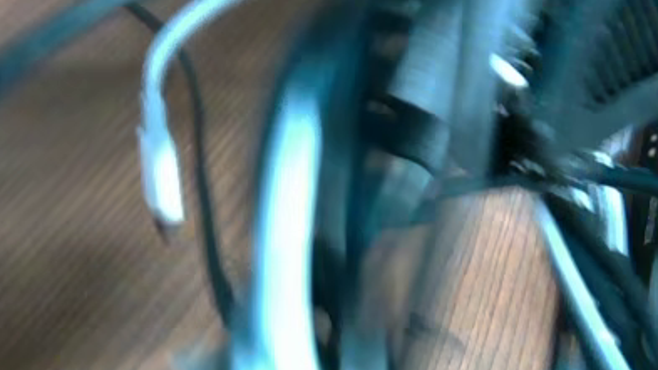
From the point at 201,275, how far is the point at 544,141 (mm)?
Answer:
184
Say how far the point at 149,76 is from the point at 524,273. Measure in mm.
Answer:
242
What's the extra depth of the point at 524,273 beyond the point at 107,146 (mm)?
Answer:
66
